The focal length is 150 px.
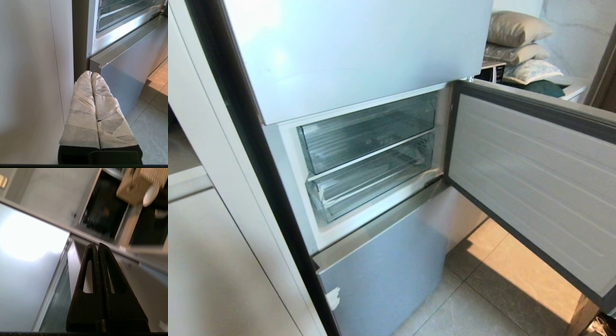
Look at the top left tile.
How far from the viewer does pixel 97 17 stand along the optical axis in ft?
1.519

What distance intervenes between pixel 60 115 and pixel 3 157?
0.762 ft

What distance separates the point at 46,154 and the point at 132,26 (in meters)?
0.666

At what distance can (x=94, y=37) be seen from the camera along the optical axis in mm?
474

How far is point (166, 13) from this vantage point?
0.761 m

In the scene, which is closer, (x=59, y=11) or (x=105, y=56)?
(x=59, y=11)

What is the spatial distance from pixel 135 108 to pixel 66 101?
2.994 ft

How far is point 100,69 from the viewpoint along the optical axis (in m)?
0.469

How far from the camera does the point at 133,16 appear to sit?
24.95 inches

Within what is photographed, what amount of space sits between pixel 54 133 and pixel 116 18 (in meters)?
0.520

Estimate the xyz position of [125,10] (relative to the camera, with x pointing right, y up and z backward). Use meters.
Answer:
(0.165, 0.298, -0.630)

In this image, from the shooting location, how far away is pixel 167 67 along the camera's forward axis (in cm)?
172.7

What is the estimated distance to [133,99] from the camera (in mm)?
1080

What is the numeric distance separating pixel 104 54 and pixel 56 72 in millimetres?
175

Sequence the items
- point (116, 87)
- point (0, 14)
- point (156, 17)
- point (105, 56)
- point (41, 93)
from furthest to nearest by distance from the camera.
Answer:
point (156, 17), point (116, 87), point (105, 56), point (41, 93), point (0, 14)

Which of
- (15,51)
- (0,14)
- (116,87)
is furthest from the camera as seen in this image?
(116,87)

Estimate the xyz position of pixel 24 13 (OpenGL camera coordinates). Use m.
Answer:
(-0.113, 0.133, -0.284)

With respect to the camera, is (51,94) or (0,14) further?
(51,94)

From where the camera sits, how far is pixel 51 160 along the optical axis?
76.8cm

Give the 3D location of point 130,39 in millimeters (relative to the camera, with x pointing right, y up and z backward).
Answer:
(180, 174, -605)

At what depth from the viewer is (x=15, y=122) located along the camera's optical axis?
16.48 inches

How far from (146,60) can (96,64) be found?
456mm

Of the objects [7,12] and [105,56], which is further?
[105,56]
